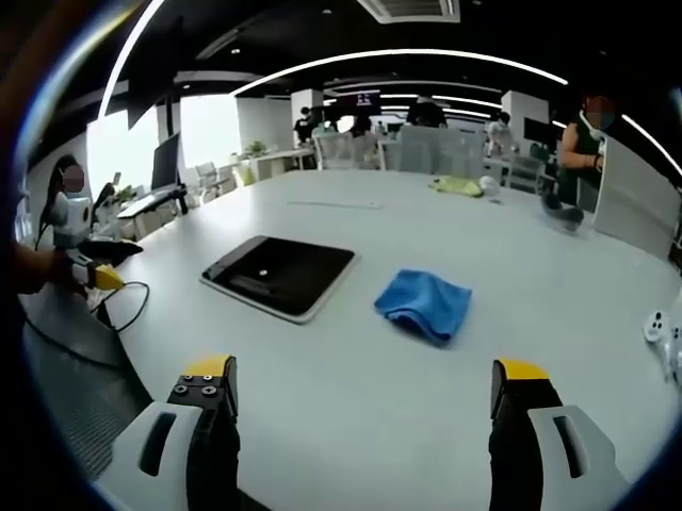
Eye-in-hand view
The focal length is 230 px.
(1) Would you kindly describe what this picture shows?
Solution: It shows a wide-angle view of a pale table in an office, with a crumpled cloth and a flat dark-topped object on it, two yellow-tipped grippers in the foreground, and people in the background.
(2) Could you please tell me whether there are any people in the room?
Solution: Yes, there are.
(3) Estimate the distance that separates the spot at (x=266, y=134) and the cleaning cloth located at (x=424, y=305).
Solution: approx. 7.08 m
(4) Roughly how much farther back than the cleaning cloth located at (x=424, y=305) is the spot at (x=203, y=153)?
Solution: approx. 3.83 m
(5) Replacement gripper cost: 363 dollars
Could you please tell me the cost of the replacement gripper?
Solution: 363 dollars
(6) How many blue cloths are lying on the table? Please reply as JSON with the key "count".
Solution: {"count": 1}
